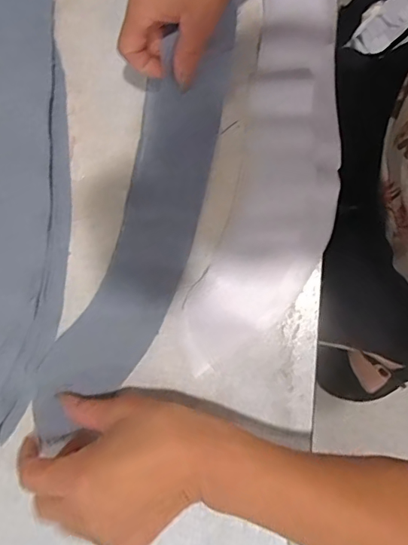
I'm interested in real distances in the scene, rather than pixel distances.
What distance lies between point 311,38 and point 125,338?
0.929 ft

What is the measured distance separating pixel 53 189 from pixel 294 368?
23.1 cm

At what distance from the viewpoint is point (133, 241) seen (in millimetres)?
367

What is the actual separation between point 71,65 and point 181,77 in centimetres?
11.5

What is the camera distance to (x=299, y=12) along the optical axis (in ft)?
1.176

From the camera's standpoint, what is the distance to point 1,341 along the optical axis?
0.362m

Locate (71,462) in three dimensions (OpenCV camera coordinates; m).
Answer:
(-0.078, 0.105, 0.300)

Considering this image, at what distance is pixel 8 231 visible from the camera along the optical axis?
14.22 inches

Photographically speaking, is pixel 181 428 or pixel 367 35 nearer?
pixel 181 428

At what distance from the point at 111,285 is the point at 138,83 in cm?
17.0

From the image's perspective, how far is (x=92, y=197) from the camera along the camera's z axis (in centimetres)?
37.1

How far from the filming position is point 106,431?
31.8cm

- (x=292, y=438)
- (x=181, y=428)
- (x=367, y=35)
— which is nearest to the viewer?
(x=181, y=428)

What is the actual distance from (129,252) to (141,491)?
0.515ft

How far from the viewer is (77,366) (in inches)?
14.54

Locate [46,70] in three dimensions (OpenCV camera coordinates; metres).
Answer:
(-0.137, -0.175, 0.370)

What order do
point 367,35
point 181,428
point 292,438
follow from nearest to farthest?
point 181,428
point 292,438
point 367,35

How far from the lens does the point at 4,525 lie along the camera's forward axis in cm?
37.8

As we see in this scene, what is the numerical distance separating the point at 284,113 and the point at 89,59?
0.177 metres

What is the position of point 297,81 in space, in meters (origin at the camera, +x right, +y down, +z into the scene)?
(0.076, -0.156, 0.353)

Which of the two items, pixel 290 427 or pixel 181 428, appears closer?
pixel 181 428

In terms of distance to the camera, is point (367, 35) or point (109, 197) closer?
point (109, 197)

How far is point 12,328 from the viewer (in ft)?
1.187
